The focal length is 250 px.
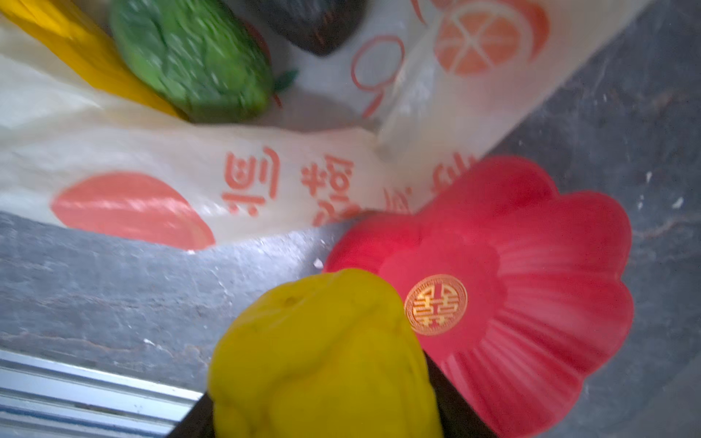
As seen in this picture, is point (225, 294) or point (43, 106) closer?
point (43, 106)

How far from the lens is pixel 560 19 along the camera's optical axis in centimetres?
9.3

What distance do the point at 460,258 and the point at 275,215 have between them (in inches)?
6.84

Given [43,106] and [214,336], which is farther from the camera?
[214,336]

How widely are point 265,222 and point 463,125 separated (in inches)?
4.01

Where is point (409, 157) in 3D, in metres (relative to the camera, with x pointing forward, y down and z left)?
(0.135, -0.032, -0.041)

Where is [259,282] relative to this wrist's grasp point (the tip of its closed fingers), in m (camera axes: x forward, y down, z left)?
(0.108, -0.002, 0.061)

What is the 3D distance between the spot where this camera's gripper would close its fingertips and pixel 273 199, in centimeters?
6.6

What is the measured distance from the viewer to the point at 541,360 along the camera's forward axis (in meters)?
0.22

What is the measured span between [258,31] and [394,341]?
0.17 m

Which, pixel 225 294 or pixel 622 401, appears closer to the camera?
pixel 225 294

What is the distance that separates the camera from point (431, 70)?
0.12m

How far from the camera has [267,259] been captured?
196 mm

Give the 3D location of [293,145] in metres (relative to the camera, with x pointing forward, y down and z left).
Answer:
(0.116, -0.033, 0.020)

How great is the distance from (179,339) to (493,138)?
264 millimetres

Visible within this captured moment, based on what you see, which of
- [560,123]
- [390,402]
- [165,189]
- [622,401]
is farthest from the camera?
[622,401]

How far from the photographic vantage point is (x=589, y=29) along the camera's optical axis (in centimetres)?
8.9

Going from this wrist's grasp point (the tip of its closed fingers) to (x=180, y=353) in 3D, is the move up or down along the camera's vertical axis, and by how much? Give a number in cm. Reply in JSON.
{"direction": "down", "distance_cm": 6.0}

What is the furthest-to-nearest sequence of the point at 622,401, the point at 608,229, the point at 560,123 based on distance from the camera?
the point at 622,401, the point at 560,123, the point at 608,229

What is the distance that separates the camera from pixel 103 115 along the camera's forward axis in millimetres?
102

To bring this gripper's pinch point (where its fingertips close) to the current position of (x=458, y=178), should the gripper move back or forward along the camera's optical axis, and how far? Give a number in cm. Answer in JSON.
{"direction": "forward", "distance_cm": 4.0}

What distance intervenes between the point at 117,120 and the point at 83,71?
0.03m

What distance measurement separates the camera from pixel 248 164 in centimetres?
10.8

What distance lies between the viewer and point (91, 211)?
0.10 meters

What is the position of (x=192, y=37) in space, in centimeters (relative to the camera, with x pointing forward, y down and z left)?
(10.7, -7.4, 6.2)

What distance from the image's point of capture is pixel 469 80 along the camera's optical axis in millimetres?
111

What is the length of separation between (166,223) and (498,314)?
0.907ft
